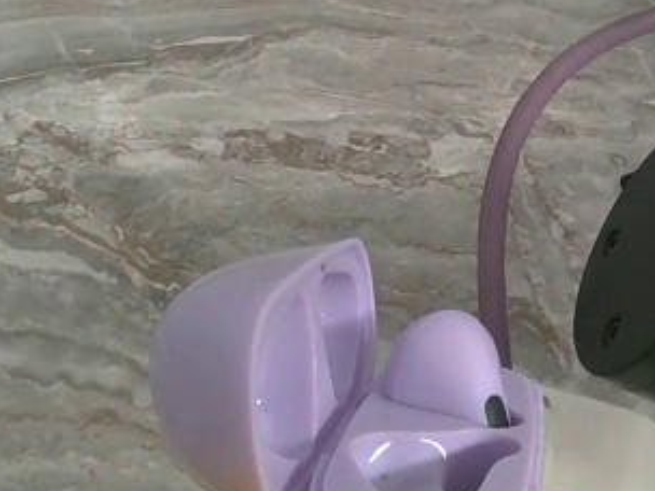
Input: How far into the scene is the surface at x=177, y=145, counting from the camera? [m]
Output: 0.426
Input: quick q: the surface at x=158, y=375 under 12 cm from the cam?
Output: yep
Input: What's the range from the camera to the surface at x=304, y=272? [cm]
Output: 8.3
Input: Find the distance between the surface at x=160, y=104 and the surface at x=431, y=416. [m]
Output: 0.381
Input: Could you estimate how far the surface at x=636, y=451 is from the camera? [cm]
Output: 22.9
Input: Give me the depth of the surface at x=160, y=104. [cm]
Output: 44.4
